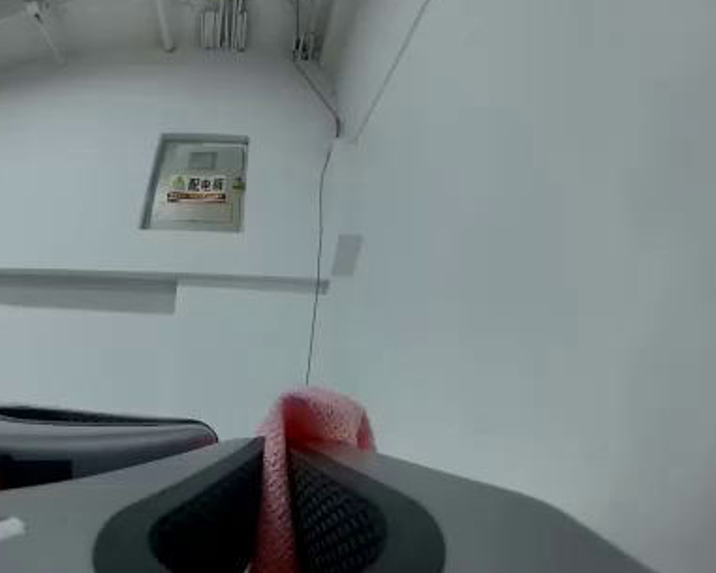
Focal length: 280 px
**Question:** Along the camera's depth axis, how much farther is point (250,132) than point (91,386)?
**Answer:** 418mm

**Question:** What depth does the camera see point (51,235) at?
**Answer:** 784mm

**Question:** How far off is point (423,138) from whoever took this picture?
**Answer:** 793mm

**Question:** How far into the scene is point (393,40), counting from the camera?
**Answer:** 886mm

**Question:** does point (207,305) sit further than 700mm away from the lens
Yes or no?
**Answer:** yes

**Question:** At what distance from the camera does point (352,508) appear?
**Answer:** 71mm

